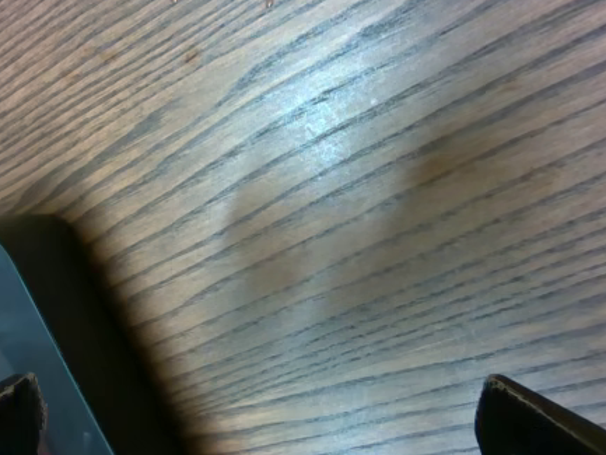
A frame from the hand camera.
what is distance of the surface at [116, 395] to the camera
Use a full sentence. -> The distance between the lens and the surface at [116, 395] is 16.2cm.
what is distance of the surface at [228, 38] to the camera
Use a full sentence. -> Looking through the camera, the surface at [228, 38] is about 15.4cm away.
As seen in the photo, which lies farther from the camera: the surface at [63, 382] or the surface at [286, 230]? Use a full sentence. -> For the surface at [63, 382] versus the surface at [286, 230], the deeper object is the surface at [63, 382].
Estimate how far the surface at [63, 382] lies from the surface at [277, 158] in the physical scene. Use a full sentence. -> Measured point to point, the surface at [277, 158] and the surface at [63, 382] are 14.1cm apart.
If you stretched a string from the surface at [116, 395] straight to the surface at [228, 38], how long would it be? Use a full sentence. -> A string stretched from the surface at [116, 395] to the surface at [228, 38] would measure 13.5cm.
